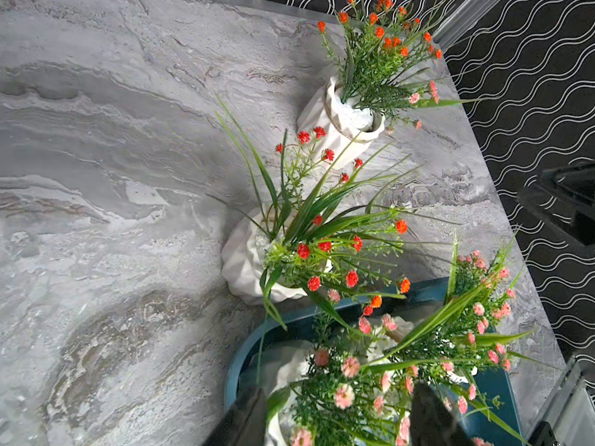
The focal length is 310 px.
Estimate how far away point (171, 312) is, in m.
0.27
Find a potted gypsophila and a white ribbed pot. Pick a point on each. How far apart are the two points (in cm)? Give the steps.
Potted gypsophila: at (375, 88), depth ≈ 33.6 cm
White ribbed pot: at (324, 114), depth ≈ 35.4 cm
Difference in the image plane ≈ 6.1 cm
Depth difference = 35.4 − 33.6 = 1.8 cm
Distance = √(difference in the image plane² + depth difference²) = √(6.1² + 1.8²) = 6.4 cm
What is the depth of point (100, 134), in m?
0.28
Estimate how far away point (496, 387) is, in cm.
41.0
